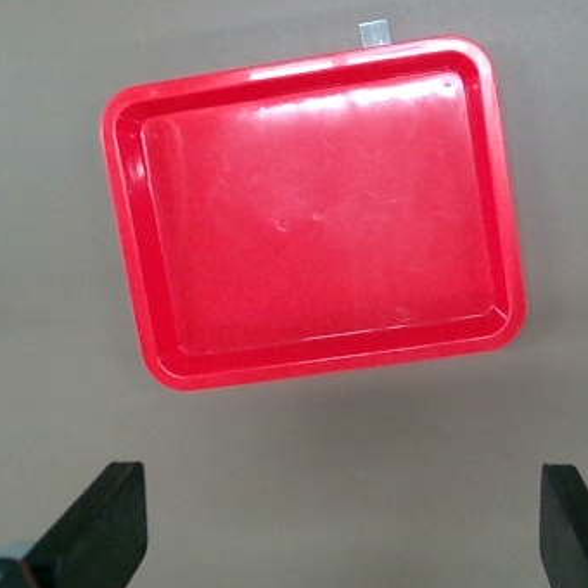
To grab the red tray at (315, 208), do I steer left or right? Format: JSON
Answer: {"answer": "left"}
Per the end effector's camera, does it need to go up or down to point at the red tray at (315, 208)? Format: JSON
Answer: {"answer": "up"}
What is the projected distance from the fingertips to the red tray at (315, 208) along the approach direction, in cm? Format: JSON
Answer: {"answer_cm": 43.1}
